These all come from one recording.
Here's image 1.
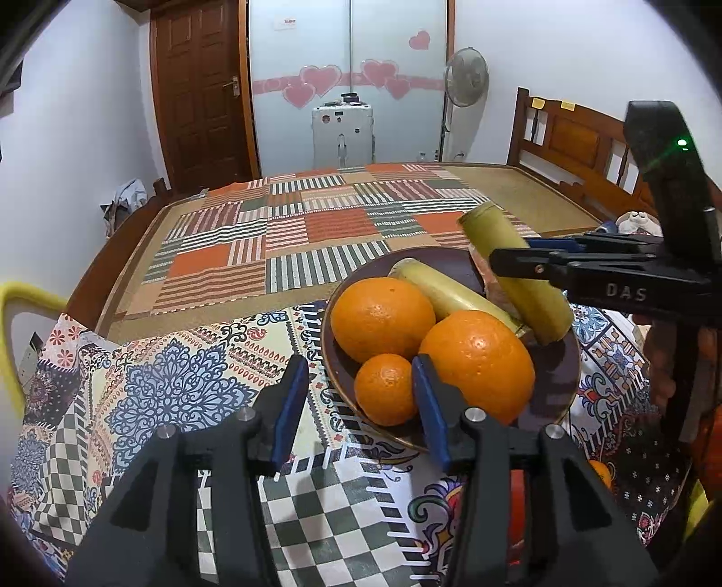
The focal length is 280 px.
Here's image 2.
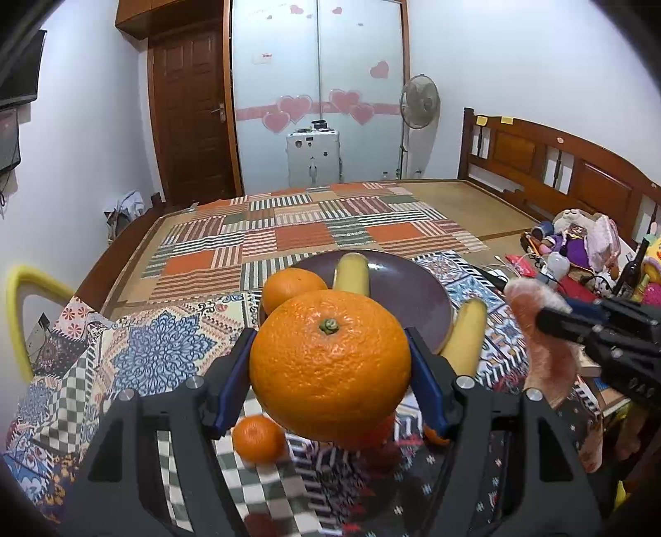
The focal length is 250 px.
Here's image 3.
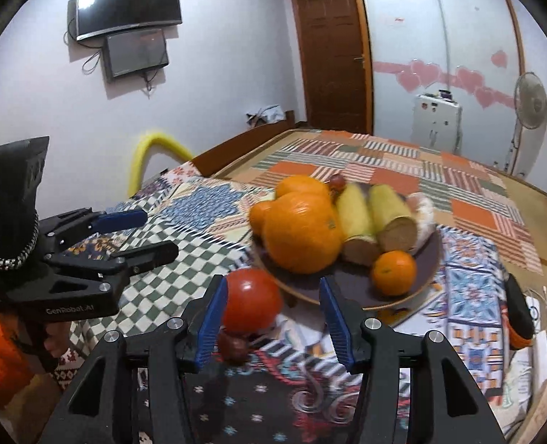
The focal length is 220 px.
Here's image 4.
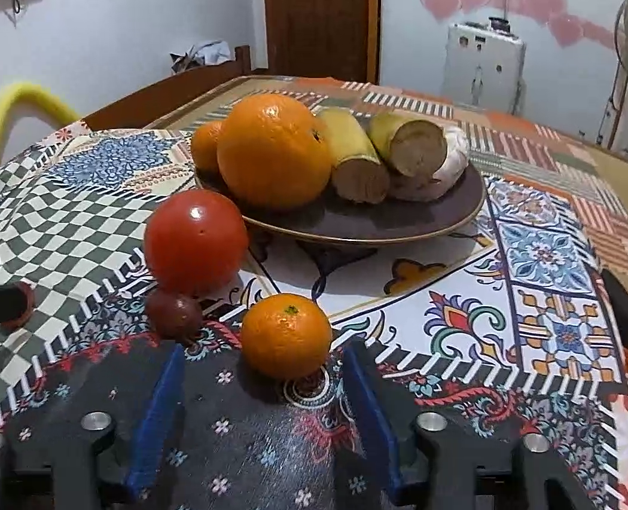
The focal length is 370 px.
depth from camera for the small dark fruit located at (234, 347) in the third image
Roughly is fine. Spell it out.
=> Five inches.
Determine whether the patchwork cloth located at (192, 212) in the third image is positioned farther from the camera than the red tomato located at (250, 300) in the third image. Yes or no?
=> Yes.
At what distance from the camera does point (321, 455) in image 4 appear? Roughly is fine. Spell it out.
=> Five inches.
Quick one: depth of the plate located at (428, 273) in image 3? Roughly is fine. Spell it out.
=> Six inches.
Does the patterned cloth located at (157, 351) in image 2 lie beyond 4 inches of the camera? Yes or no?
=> Yes.
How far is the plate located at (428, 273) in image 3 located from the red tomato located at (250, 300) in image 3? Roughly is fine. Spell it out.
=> Six inches.
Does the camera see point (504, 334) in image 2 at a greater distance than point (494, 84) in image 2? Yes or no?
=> No.
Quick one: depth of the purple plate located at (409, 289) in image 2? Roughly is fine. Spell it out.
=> Eleven inches.
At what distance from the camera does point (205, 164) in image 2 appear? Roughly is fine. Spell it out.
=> Eighty-nine inches.
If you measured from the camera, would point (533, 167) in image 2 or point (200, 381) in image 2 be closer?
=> Point (200, 381) in image 2.
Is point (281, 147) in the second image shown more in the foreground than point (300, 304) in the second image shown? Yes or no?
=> No.
